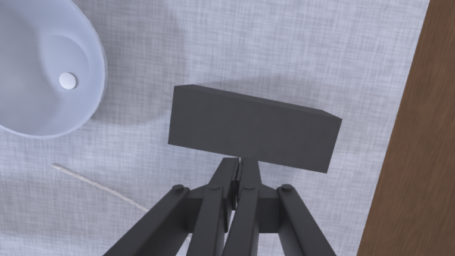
[request] which direction should the robot hand go, and how much, to face the block straight on
[reply] Move the gripper 6 millimetres to the right and 8 millimetres up.
[request] Should you shift left or right to be lined up with the bowl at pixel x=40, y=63?
[reply] My answer: left.
[request] Q: in the end effector's frame, how should the end effector translate to align with the coin?
[reply] I'd say 214 millimetres to the left and 52 millimetres up.
[request] How far must the fingertips go to be at the spot at pixel x=239, y=81?
[reply] Something like 175 millimetres.
[request] How far does the TCP still need to travel forward to reach the level of the block?
[reply] I'd say 94 millimetres.
[request] how far do my fingers have to go to hit the spot at pixel x=150, y=60, each way
[reply] 116 millimetres to the left, 75 millimetres up and 165 millimetres forward, gripper frame.
